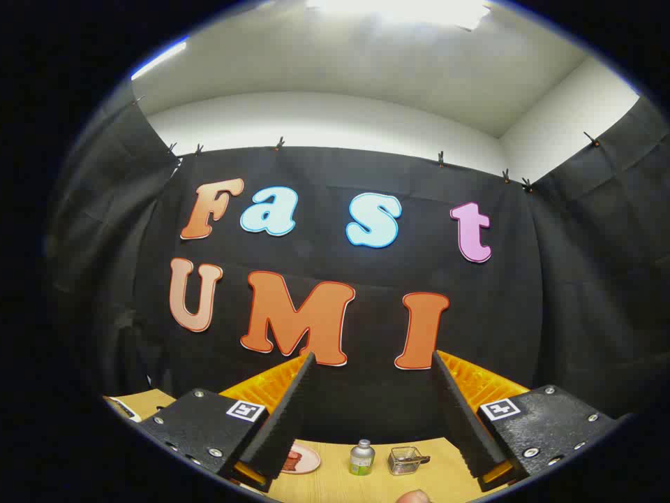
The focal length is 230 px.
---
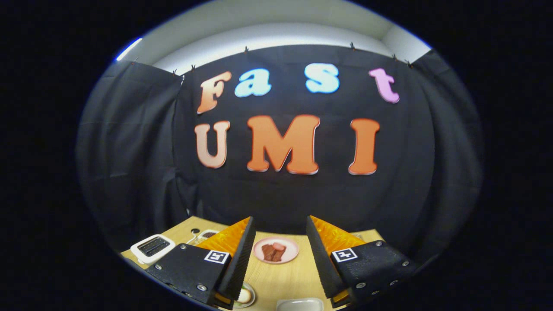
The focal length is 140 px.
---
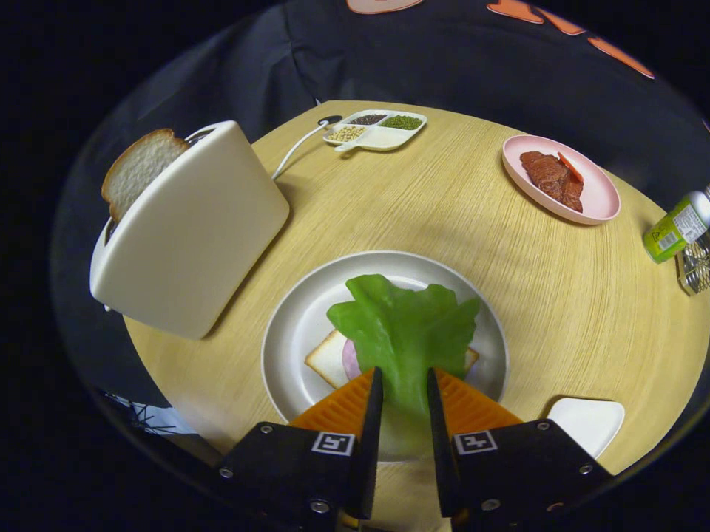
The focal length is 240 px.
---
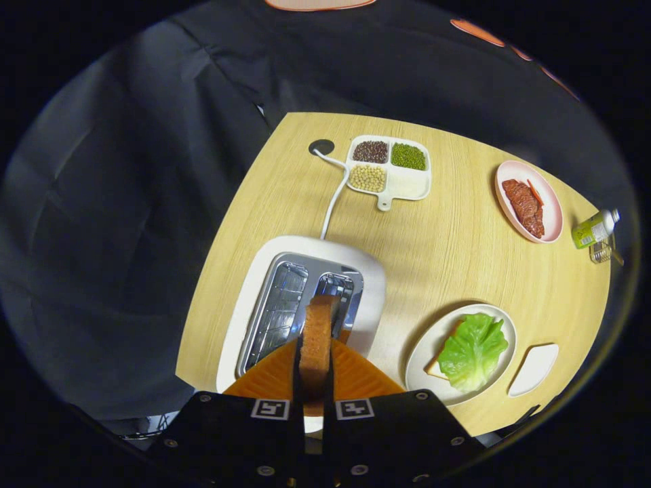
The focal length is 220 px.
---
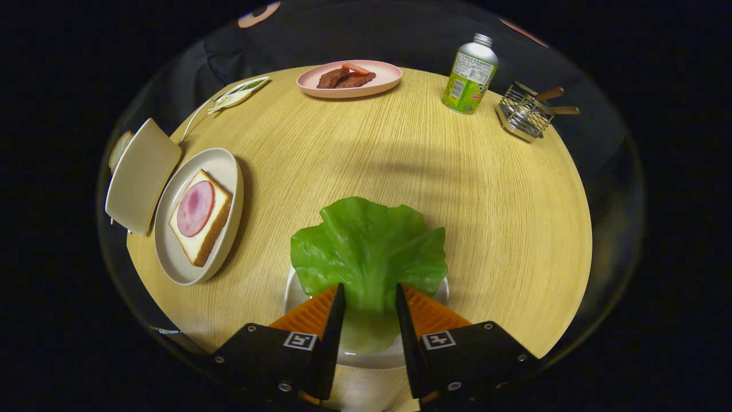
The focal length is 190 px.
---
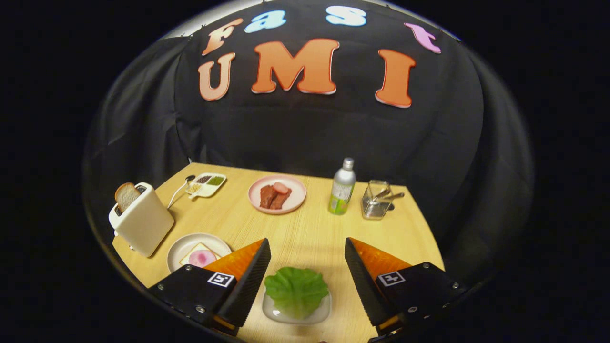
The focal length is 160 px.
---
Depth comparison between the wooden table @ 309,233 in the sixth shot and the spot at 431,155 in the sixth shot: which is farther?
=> The spot at 431,155 in the sixth shot is the farther one.
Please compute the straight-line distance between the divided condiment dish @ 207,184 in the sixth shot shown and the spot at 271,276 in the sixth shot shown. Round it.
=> About 49 cm apart.
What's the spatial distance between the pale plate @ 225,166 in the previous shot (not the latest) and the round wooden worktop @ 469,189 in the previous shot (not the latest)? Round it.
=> About 32 cm apart.
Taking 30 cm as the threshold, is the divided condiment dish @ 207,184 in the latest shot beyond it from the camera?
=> Yes
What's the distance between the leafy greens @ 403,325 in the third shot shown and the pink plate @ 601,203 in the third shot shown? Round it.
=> About 36 cm.
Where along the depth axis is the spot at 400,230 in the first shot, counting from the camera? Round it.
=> The camera is 79 cm from the spot at 400,230 in the first shot.
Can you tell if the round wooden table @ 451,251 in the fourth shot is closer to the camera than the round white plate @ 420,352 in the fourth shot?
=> No
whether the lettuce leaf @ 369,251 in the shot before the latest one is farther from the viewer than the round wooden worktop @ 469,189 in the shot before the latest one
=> No
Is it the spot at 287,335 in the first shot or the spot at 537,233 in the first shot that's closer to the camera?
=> That would be the spot at 287,335 in the first shot.
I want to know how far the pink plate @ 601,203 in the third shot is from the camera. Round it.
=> Close to 20 cm.
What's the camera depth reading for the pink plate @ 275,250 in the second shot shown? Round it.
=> It's about 47 cm away.
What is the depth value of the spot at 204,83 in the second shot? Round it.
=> 80 cm or so.
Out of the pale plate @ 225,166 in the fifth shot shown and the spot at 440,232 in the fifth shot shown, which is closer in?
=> The spot at 440,232 in the fifth shot shown.
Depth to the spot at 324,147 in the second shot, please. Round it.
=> About 62 cm.
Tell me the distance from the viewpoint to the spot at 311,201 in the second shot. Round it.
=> Close to 66 cm.
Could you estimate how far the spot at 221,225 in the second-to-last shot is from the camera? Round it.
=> About 17 cm from the camera.
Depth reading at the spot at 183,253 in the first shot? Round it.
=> 82 cm, roughly.
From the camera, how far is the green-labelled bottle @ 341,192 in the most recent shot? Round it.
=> 40 cm.
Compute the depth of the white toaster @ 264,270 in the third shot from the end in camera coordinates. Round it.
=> Estimated at 19 cm.
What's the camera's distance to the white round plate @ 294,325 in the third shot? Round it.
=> About 22 cm.
